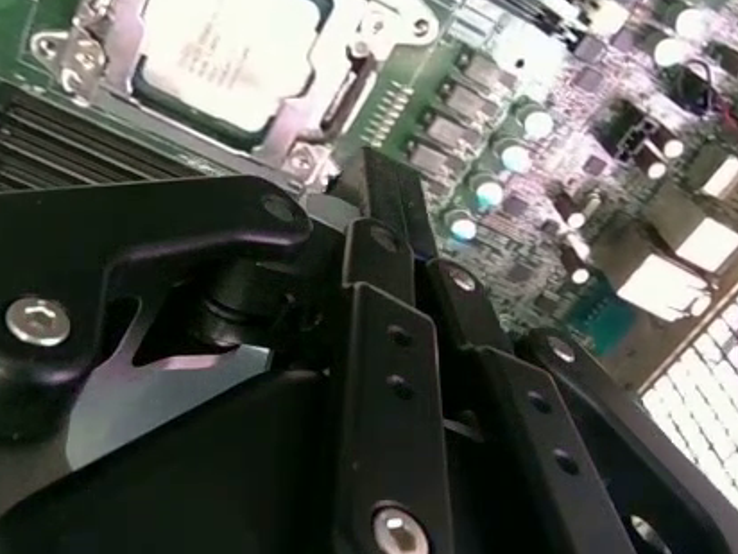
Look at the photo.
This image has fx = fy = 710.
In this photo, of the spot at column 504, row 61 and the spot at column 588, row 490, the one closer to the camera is the spot at column 588, row 490.
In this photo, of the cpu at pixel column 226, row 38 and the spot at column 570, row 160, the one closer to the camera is the cpu at pixel column 226, row 38.
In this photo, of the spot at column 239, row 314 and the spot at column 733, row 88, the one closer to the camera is the spot at column 239, row 314.
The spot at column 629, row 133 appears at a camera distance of 218 millimeters.
